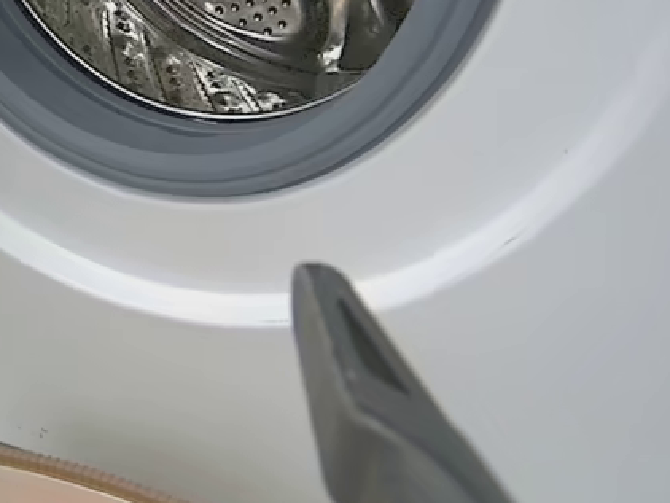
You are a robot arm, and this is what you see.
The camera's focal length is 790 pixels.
Prompt: Any white washing machine in view? (yes/no)
Response: Yes

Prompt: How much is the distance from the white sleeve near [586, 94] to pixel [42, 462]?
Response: There isn't a white sleeve in this view.

Prompt: Out of pixel [156, 304] and pixel [467, 479], which is closer in?
Response: Pixel [467, 479] is nearer.

